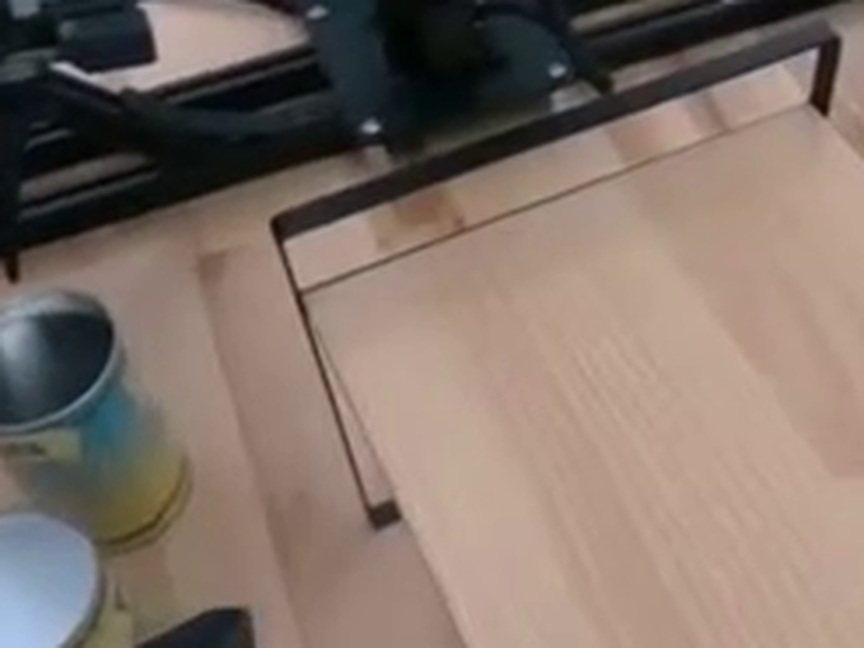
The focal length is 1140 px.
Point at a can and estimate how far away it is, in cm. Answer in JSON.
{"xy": [47, 401], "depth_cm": 43.5}
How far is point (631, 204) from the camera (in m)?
0.39
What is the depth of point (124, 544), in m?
0.49
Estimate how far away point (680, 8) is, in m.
0.66
